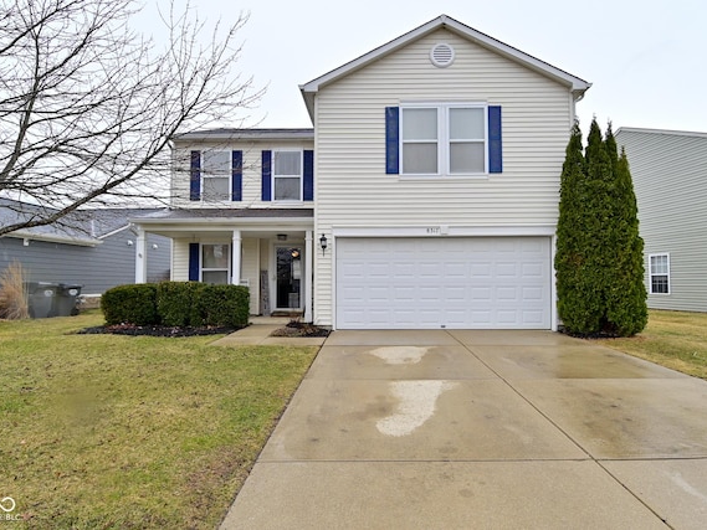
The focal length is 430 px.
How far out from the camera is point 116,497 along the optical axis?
2.70 meters

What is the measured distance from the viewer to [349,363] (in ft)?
21.8

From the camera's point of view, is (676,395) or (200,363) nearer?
(676,395)

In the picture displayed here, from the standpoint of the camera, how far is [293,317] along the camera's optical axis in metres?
12.6

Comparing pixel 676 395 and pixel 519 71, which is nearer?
pixel 676 395

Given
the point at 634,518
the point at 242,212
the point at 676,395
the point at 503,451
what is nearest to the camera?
the point at 634,518

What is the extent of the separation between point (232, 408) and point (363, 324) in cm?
601

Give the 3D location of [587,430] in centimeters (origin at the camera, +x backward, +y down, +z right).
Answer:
(-382, 148, 209)

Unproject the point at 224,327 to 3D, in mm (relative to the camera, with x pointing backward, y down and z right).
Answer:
(-10267, 1463, -3039)

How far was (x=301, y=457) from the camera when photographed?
3.34 m

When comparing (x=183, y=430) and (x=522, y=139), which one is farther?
(x=522, y=139)

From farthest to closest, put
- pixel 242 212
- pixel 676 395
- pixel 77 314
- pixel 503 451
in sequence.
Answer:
pixel 77 314, pixel 242 212, pixel 676 395, pixel 503 451

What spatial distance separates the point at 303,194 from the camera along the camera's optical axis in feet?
41.6

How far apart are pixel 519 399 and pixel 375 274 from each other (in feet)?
19.3

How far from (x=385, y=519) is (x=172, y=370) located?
14.8 feet

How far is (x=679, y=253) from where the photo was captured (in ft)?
52.0

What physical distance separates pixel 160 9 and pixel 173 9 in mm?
152

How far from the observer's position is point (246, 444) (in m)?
3.54

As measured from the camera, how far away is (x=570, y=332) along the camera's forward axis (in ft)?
31.3

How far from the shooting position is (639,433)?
12.2 ft

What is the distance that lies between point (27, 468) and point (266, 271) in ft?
33.9

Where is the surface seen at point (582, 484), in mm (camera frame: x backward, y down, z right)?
(-2863, 1475, 1535)

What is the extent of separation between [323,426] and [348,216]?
22.3 ft
